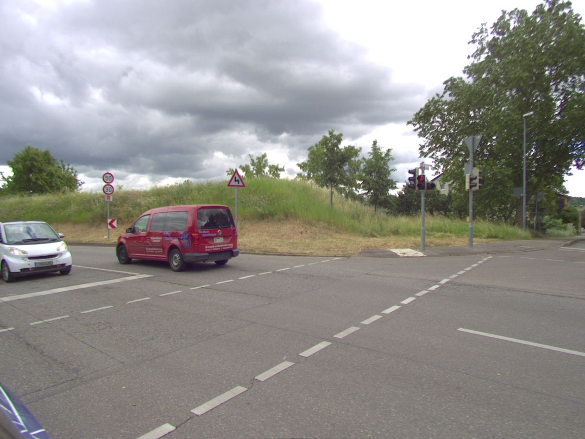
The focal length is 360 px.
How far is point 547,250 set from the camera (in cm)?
1398

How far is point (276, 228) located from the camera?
1801 centimetres

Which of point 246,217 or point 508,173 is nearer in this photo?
point 246,217

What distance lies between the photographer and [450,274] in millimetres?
8586

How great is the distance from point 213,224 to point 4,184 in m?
46.1

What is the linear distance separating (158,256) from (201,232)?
217cm

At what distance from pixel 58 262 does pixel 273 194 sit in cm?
1198

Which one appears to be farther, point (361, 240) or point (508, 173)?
point (508, 173)

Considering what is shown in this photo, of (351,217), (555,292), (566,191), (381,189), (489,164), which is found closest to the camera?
(555,292)

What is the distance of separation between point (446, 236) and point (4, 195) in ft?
135

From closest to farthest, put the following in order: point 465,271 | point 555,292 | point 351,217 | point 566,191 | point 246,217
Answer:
point 555,292, point 465,271, point 246,217, point 351,217, point 566,191

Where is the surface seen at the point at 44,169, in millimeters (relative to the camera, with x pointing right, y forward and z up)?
(-26907, 39987, 5272)

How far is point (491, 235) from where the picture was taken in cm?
1756

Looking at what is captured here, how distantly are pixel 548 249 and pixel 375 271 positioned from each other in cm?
944

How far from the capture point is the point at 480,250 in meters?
13.5

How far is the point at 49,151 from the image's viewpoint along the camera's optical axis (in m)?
41.4

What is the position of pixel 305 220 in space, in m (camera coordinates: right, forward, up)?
(0.65, 18.41, -0.04)

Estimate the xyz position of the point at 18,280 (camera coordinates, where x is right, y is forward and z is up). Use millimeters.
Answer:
(-6824, 9167, -1469)

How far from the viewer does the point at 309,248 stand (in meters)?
14.1

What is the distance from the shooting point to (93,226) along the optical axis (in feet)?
78.2

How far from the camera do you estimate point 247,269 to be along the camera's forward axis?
33.2 ft

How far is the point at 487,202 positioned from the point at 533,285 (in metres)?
24.6

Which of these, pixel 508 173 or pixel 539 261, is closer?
pixel 539 261
